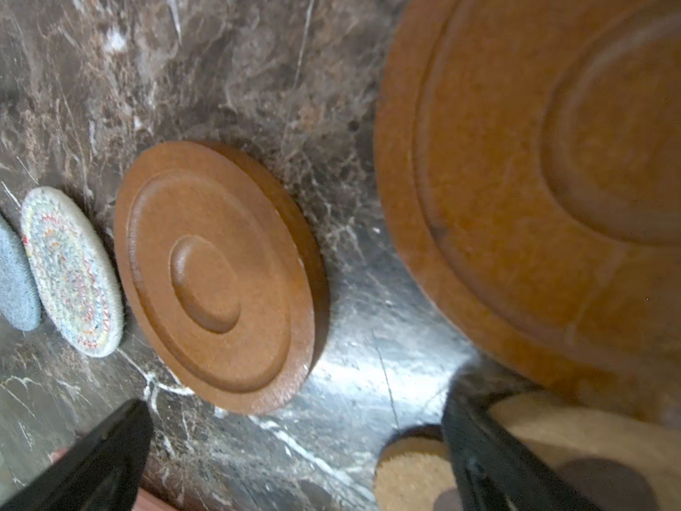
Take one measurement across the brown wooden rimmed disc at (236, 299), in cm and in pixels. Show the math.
Actual span ≈ 10.1 cm
Edges: (159, 145), (287, 401)
Span in the image = √((287 - 159)² + (401 - 145)²) = 286 px
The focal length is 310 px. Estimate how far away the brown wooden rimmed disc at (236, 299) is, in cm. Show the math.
Depth = focal length × actual span / span in the image = 310 × 10.1 / 286 = 10.9 cm
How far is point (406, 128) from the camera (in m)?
0.07
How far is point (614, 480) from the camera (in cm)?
7.0
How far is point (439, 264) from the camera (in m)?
0.08
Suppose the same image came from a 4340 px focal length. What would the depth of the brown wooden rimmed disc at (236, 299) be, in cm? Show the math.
Depth = focal length × actual span / span in the image = 4340 × 10.1 / 286 = 153.3 cm
